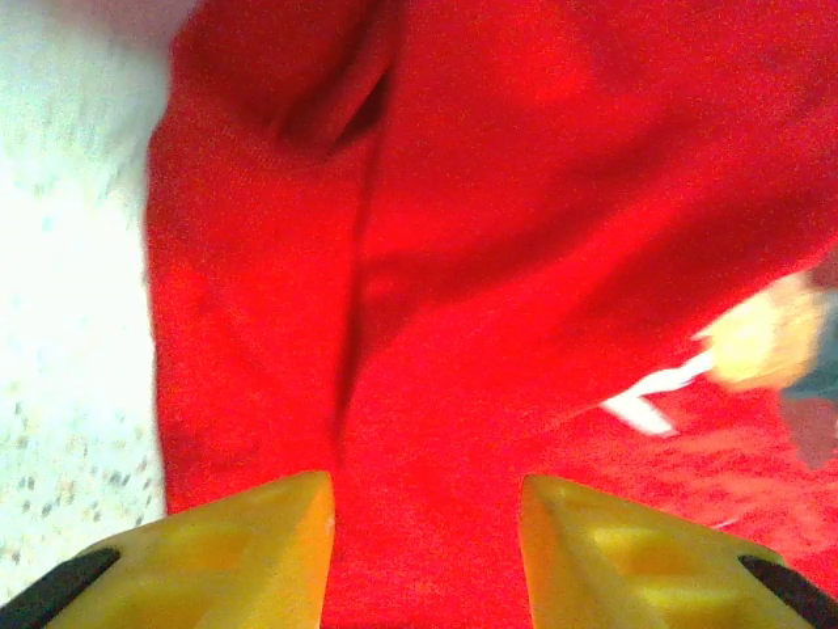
(1) Under 5 inches from my fingertips to the red cloth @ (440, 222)? Yes or no?
Solution: Yes.
